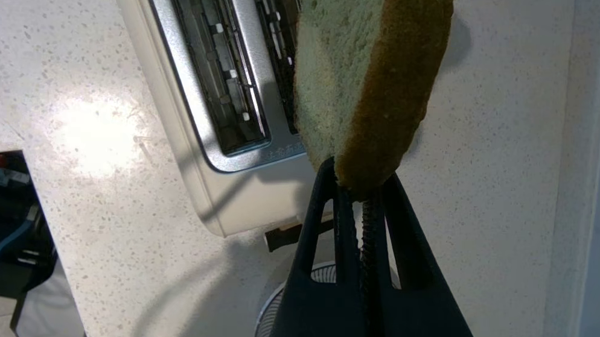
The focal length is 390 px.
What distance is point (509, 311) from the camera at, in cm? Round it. 54 cm.
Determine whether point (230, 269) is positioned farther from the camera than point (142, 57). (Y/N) Y.
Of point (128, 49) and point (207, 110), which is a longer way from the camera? Point (128, 49).
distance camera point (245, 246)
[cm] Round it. 43 cm.
